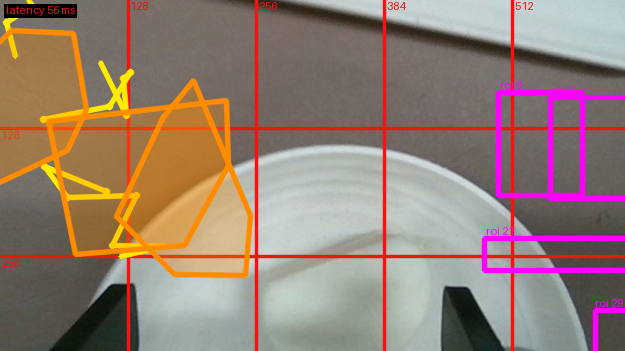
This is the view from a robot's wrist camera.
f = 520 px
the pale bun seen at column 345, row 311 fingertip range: 0.030 meters
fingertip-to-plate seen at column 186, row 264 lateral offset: Left: 0.043 meters
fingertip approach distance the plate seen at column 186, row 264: 0.040 meters
